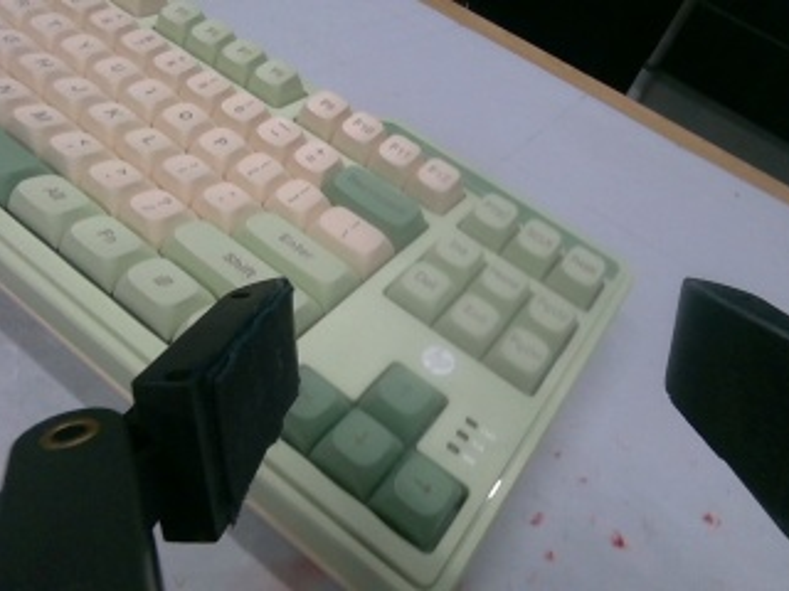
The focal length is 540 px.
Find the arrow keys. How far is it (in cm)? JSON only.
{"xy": [378, 442], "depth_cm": 13.5}
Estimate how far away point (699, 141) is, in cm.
46.7
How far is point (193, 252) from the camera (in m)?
0.16
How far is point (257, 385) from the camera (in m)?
0.08
